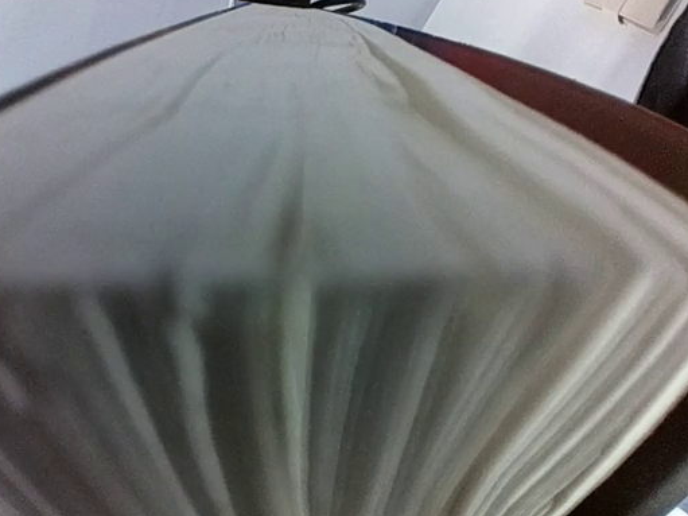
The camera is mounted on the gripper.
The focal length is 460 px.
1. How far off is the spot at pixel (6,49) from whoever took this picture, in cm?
52.3
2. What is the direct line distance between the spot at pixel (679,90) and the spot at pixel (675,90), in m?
0.004
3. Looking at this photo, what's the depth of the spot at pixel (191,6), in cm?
58.5
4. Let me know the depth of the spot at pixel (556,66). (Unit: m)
0.435
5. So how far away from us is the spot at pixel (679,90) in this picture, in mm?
258
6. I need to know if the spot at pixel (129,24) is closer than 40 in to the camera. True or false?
true
